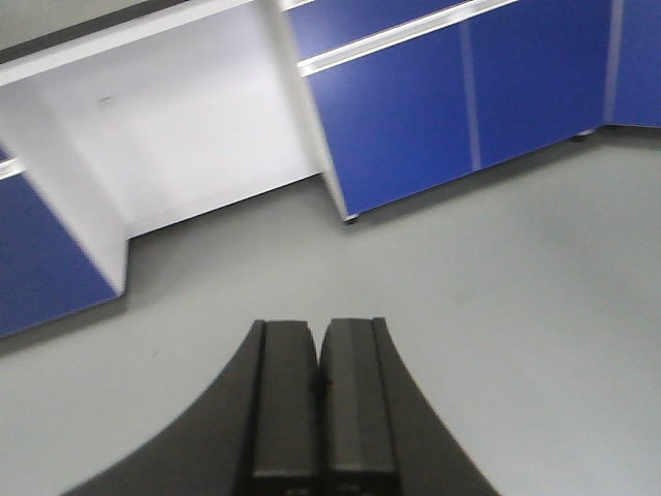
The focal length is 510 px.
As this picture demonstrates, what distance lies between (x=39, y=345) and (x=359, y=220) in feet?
3.13

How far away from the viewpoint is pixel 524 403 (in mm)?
942

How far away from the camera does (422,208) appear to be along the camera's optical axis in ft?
4.76

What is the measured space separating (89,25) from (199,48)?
1.377ft

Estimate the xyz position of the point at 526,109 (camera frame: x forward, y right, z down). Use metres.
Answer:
(1.322, 0.535, -0.300)

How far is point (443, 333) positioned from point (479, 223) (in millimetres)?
373

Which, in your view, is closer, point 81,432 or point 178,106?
point 81,432

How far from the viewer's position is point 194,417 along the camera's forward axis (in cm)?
8.8

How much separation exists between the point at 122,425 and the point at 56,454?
153 millimetres

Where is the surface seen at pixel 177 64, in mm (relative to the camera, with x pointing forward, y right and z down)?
(1367, -378, -429)

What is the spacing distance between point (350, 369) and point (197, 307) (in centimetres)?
133.1

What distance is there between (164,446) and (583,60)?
144.4 centimetres

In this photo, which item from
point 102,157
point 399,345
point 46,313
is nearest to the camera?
point 399,345

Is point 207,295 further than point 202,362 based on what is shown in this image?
Yes

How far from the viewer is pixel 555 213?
130.3 cm

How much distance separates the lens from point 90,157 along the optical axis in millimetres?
1457

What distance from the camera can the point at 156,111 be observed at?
4.683ft

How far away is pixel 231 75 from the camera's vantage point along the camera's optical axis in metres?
1.42

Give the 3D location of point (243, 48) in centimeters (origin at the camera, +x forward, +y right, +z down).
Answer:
(138.5, -20.4, -48.0)

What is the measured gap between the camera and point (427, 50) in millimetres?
1164

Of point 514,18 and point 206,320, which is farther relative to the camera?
point 206,320

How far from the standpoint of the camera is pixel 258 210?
165.0 centimetres

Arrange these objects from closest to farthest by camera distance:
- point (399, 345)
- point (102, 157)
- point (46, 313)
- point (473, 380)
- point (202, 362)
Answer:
point (473, 380), point (399, 345), point (202, 362), point (46, 313), point (102, 157)
